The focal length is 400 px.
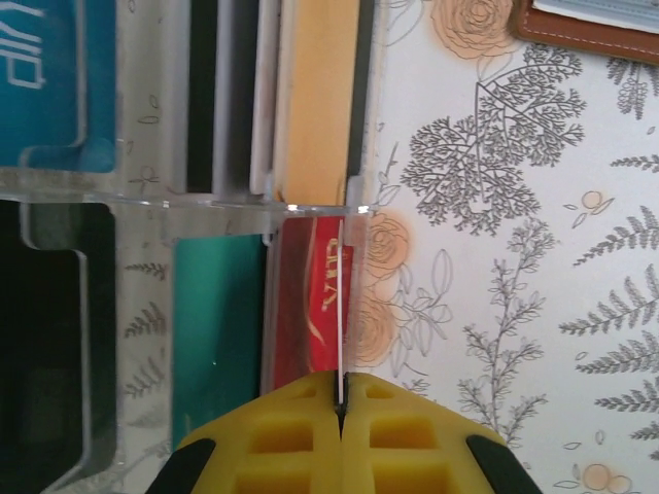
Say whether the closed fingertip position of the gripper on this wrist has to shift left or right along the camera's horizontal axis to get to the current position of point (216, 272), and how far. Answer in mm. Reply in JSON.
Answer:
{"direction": "left", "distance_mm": 41}

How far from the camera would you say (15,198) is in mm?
109

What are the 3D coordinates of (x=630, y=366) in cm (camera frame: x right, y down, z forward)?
(12.9, 5.2, 17.1)

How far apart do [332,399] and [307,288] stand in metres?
0.076

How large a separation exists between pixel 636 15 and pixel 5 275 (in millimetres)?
226

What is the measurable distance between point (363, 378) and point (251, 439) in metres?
0.028

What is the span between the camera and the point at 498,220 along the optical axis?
173 mm

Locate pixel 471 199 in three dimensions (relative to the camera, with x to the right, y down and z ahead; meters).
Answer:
(0.060, -0.021, 0.173)

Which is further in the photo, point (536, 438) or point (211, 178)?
point (536, 438)

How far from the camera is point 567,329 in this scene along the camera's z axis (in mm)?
174

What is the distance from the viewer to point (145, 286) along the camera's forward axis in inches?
8.13

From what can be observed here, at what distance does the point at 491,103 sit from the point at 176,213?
0.132 metres

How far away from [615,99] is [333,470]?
0.178m

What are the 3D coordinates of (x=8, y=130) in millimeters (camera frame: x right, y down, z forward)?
(-87, -32, 106)

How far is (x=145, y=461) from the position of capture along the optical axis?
0.726ft

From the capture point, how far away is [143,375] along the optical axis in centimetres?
21.4

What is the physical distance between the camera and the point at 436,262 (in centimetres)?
18.0

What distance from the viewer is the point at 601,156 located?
0.162 meters

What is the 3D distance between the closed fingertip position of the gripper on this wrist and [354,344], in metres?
0.098

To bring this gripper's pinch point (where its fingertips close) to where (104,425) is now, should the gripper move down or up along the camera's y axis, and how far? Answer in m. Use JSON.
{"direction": "down", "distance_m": 0.025}

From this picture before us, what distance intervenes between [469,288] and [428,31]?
112 mm

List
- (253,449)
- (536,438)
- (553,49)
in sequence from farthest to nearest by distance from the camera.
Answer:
1. (536,438)
2. (553,49)
3. (253,449)

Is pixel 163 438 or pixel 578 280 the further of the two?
pixel 163 438

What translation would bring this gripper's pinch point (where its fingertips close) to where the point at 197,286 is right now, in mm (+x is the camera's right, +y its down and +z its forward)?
(-46, -22, 36)

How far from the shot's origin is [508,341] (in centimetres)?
17.9

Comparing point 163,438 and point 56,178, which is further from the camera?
point 163,438

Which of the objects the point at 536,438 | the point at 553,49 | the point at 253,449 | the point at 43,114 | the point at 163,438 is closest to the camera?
the point at 253,449
